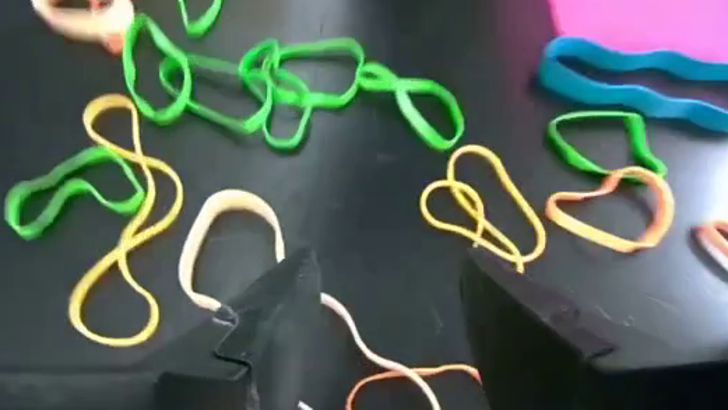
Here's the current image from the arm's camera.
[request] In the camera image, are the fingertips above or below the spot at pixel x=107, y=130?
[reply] below
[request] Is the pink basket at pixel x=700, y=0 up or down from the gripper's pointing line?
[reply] up
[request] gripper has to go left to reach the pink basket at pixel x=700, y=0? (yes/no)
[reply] no
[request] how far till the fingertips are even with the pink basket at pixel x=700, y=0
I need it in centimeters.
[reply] roughly 18.9 cm
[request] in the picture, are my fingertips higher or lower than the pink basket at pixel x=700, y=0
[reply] lower
